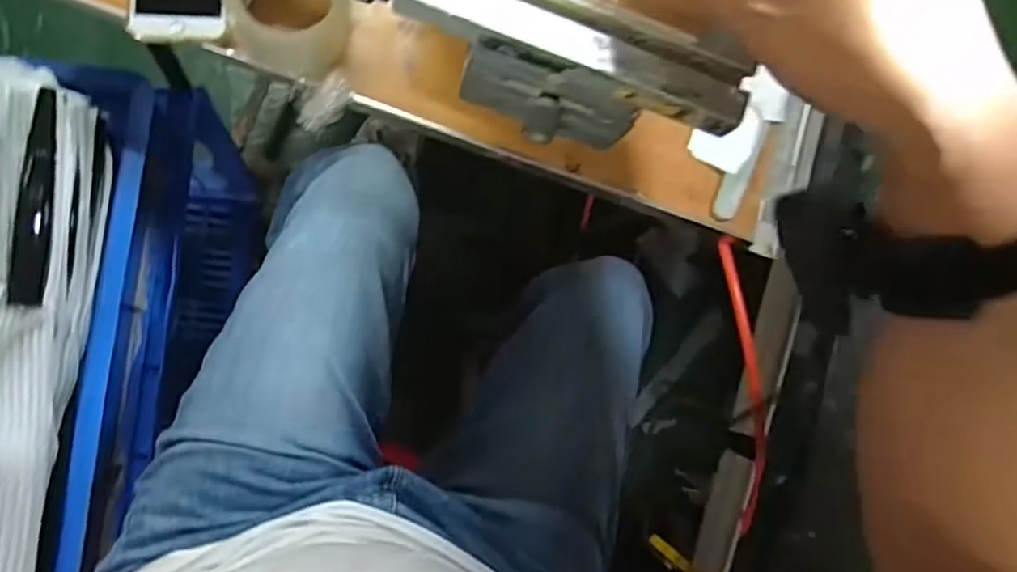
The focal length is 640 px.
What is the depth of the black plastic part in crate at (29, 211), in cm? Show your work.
Edge pixels: (48, 88), (23, 307)
Physical size ~ 17.9 cm
Size in pixels = sqrt((48 - 23)**2 + (307 - 88)**2) = 220 px
Depth = focal length * physical size / size in pixels = 640 * 17.9 / 220 = 52.1 cm
